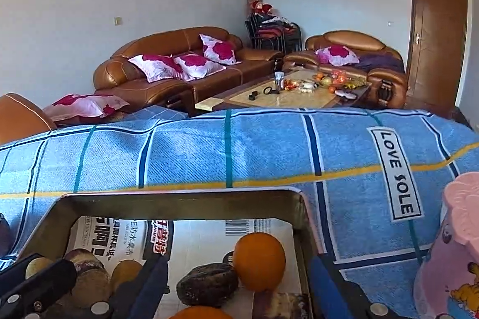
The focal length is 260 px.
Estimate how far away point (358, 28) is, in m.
2.850
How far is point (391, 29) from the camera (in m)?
2.599
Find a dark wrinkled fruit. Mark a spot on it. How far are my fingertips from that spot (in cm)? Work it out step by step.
Where the fingertips would meet: pixel (239, 260), depth ≈ 12.9 cm
Dark wrinkled fruit: pixel (207, 285), depth ≈ 13.3 cm
Ahead = object depth - fingertip depth = 13.3 - 12.9 = 0.4 cm
Right of the fingertips ≈ -1.8 cm
Down from the fingertips ≈ 1.6 cm
Distance = √(ahead² + right² + down²) = √(0.4² + (-1.8)² + 1.6²) = 2.4 cm
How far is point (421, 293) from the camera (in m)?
0.129
